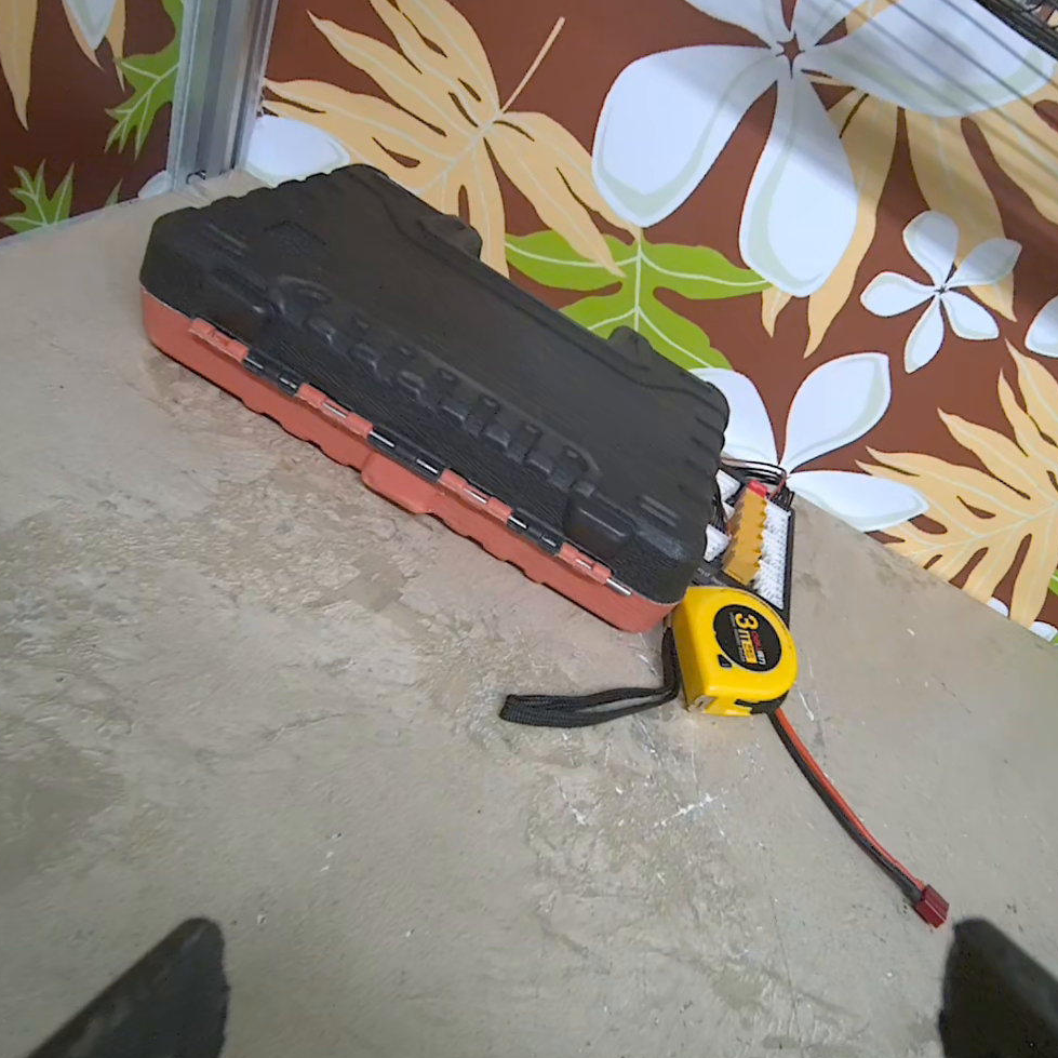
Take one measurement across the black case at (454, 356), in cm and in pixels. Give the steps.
Real span ≈ 25.8 cm
Edge pixels: (209, 204), (712, 517)
Apparent span = sqrt((712 - 209)^2 + (517 - 204)^2) = 592 px
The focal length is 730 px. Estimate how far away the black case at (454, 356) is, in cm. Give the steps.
Depth = focal length * real span / apparent span = 730 * 25.8 / 592 = 31.8 cm
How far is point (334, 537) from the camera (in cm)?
30.1
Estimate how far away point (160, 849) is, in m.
0.195
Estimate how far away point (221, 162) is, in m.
0.507
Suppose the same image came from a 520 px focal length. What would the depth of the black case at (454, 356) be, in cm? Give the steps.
Depth = focal length * real span / apparent span = 520 * 25.8 / 592 = 22.7 cm
